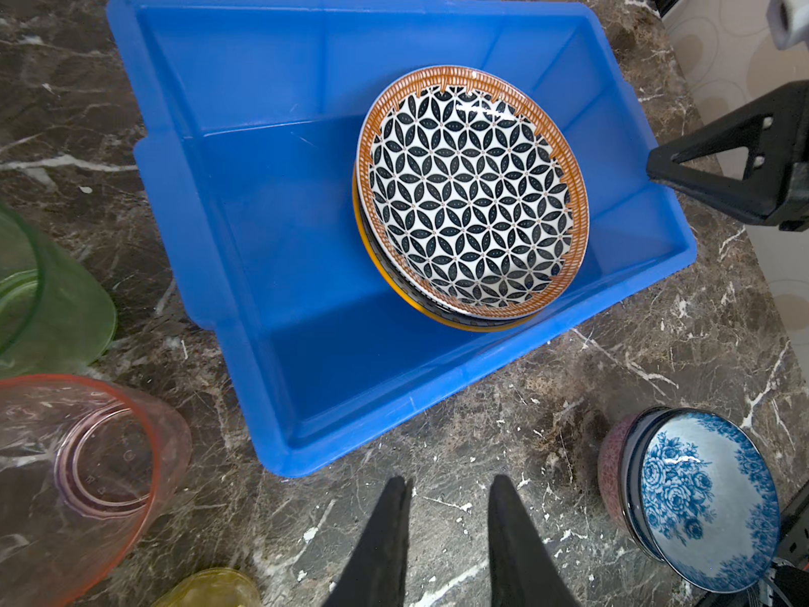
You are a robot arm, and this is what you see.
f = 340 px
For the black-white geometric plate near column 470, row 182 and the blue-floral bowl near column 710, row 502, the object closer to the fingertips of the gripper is the black-white geometric plate.
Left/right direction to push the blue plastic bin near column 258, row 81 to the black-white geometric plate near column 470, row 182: right.
